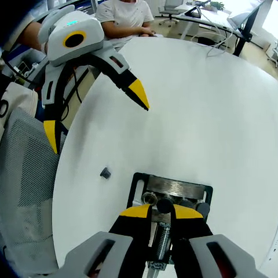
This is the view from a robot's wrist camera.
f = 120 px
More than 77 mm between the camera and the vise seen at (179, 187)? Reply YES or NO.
YES
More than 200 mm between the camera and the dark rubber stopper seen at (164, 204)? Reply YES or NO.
NO
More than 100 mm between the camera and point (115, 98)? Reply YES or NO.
YES
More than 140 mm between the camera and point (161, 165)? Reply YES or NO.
YES
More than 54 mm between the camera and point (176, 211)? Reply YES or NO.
YES
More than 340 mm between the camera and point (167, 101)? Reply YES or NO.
NO
